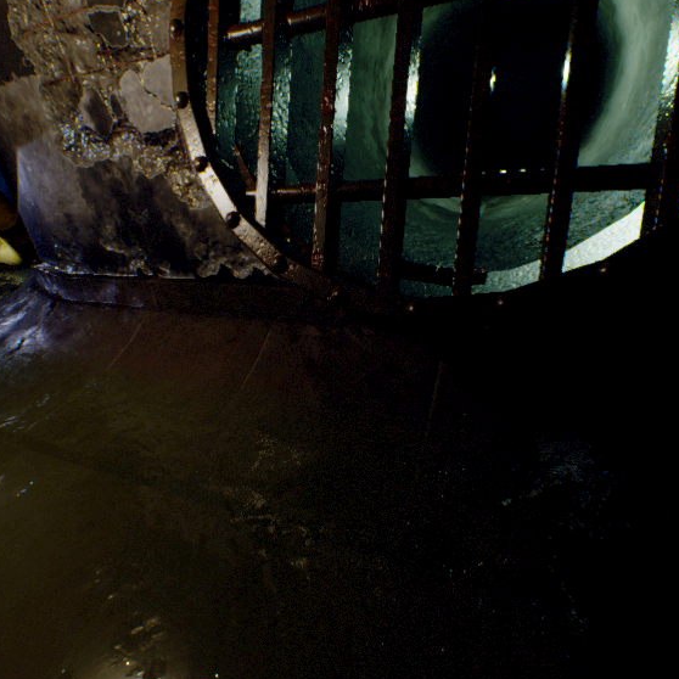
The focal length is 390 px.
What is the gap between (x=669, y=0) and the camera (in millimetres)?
3129

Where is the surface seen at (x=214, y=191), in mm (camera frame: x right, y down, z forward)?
(-578, -679, 1819)

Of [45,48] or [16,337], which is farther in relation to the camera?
[16,337]

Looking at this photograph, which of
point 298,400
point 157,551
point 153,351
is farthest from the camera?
point 153,351

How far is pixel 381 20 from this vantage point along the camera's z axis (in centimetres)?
412

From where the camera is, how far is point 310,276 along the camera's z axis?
1.66 meters

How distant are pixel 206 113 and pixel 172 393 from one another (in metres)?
1.74

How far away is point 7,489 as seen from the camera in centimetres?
221

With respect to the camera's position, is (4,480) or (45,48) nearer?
(4,480)

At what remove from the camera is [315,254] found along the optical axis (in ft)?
5.58

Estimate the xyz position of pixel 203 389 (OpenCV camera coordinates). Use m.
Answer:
(-0.94, 0.35, 2.67)

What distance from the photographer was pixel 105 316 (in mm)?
3500

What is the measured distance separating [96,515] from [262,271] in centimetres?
189

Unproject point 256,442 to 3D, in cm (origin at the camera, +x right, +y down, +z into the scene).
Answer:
(-48, 59, 220)

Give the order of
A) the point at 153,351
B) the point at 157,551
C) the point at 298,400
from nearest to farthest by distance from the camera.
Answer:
1. the point at 157,551
2. the point at 298,400
3. the point at 153,351

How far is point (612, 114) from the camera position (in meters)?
4.45

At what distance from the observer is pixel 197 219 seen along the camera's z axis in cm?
303

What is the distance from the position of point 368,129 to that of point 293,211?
8.25 feet

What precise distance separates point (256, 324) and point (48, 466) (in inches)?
62.8

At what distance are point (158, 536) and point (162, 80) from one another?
2.79 meters

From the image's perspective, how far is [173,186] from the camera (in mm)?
2977

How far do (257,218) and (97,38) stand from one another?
210 centimetres

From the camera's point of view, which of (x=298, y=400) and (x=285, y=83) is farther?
(x=298, y=400)
